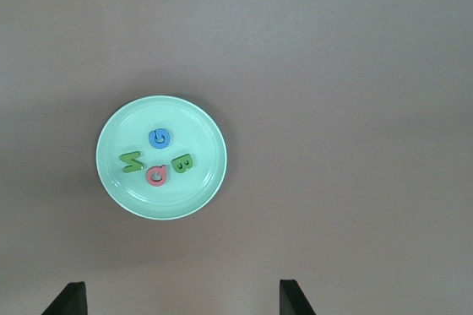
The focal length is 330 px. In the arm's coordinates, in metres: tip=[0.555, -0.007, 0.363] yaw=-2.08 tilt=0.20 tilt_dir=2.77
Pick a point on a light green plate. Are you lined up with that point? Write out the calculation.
Light green plate: pixel (196, 136)
Going straight down, the gripper lands at: (188, 134)
Offset right in the picture ≈ 0.012 m
Offset up in the picture ≈ -0.003 m
Picture right, in the arm's axes = (cos(yaw), sin(yaw)) = (cos(-2.08), sin(-2.08)) = (-0.487, -0.873)
Picture up, in the arm's axes = (-sin(yaw), cos(yaw)) = (0.873, -0.487)
Move = offset right × picture right + offset up × picture up = 0.012 × (-0.487, -0.873) + (-0.003) × (0.873, -0.487) = (-0.008, -0.009) m
Goal = tip + move = (0.555, -0.007) + (-0.008, -0.009) = (0.547, -0.016) m
Length of the move = √((-0.008)² + (-0.009)²) = 0.012 m
Lined up (within 0.02 m)? 0.012 < 0.02, so yes
